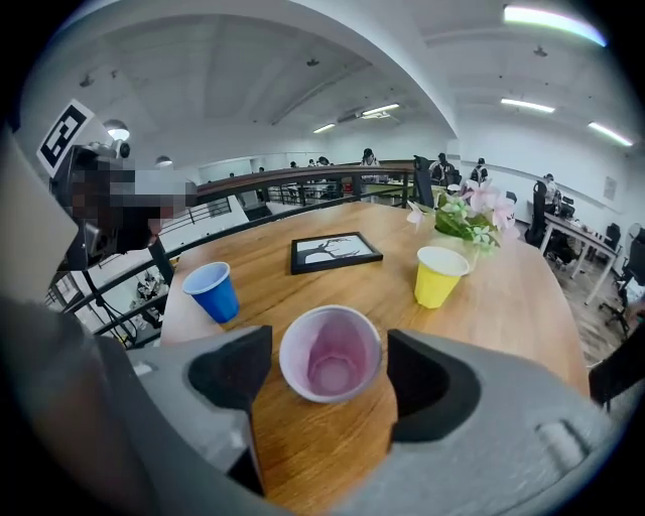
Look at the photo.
- Any blue cup in view? Answer yes or no.
= yes
- How far into the scene is the spot at pixel (378, 276), counting from the camera? (in inches) Just the number.
= 11.2
